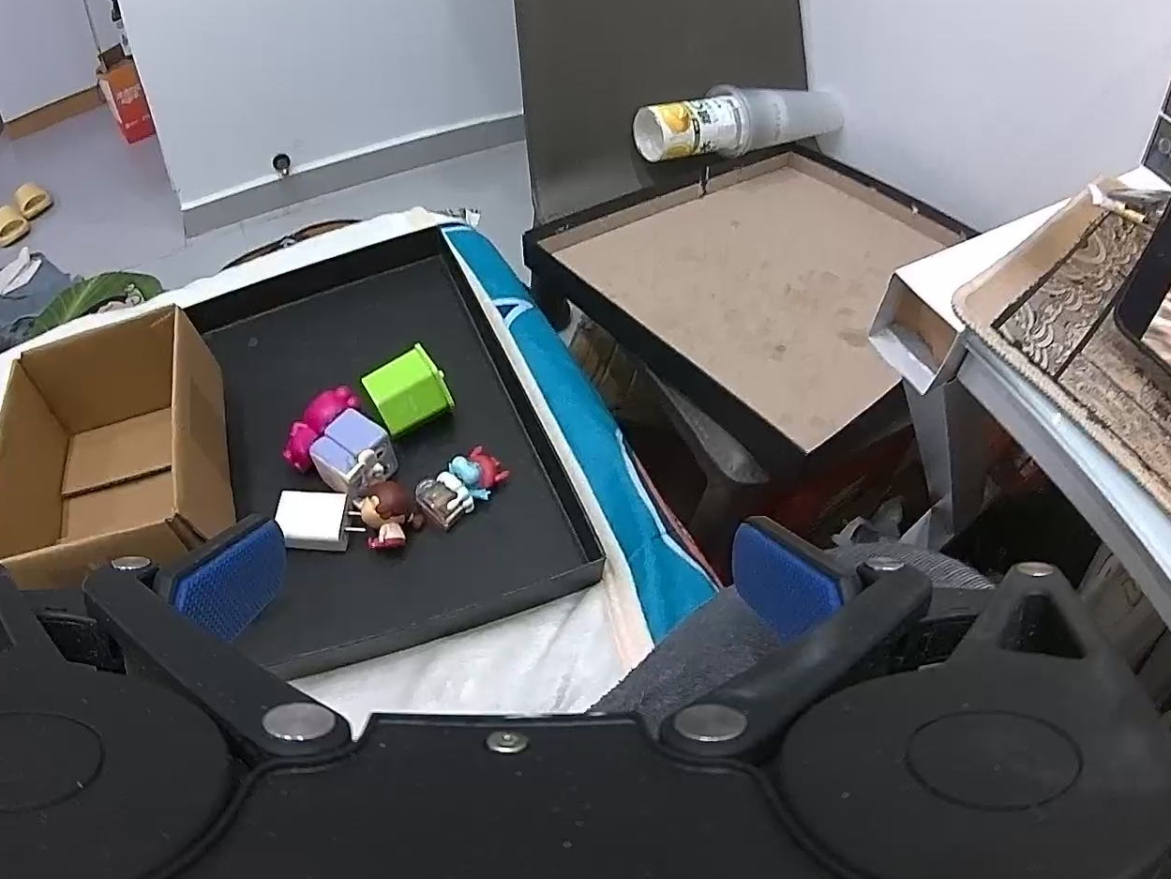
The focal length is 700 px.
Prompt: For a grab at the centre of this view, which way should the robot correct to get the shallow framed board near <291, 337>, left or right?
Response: left

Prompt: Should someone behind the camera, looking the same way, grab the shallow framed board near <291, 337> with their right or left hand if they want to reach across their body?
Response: right

